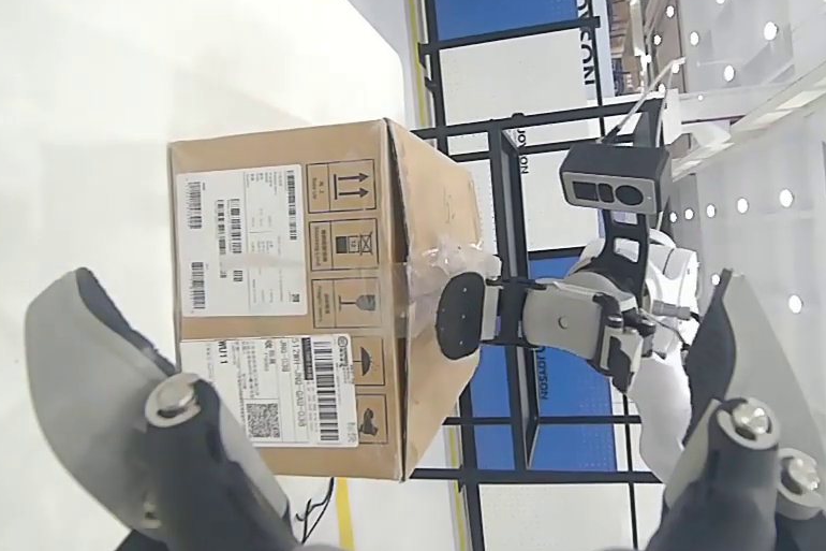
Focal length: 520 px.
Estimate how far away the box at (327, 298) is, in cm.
34.4
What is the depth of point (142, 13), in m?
0.34
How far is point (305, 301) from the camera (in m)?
0.34
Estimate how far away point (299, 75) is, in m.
0.55
